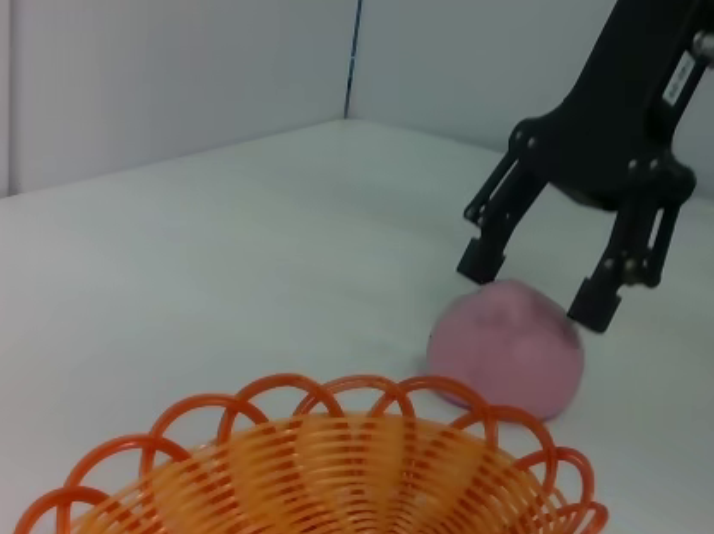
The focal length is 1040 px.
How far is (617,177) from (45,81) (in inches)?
13.34

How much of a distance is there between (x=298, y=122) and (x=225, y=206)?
8.79 inches

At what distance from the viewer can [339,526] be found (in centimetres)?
30.7

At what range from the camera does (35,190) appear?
0.600m

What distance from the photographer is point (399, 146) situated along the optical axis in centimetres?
83.2

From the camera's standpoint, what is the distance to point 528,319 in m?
0.395

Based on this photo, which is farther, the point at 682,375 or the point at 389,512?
the point at 682,375

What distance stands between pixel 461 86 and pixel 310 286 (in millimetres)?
396

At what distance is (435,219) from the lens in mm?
658

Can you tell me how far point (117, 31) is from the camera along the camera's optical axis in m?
0.623

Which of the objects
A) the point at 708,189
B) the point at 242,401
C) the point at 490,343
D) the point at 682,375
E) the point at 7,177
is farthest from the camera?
the point at 708,189

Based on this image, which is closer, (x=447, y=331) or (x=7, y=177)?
(x=447, y=331)

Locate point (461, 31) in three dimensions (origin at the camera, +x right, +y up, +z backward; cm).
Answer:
(8.5, 19.1, -85.3)

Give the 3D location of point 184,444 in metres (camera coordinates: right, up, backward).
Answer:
(-0.060, -0.062, -0.363)

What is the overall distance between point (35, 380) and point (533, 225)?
1.226 feet

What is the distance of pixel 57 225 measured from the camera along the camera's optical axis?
0.554m

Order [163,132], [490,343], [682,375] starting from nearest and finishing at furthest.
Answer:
[490,343], [682,375], [163,132]

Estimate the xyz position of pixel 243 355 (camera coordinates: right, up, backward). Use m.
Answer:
(-0.047, -0.037, -0.435)

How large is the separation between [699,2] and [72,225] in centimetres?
33.2

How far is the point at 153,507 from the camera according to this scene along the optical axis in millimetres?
279

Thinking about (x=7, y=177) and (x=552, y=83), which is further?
(x=552, y=83)

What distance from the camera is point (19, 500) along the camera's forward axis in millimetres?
321

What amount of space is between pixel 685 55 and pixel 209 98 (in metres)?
0.395
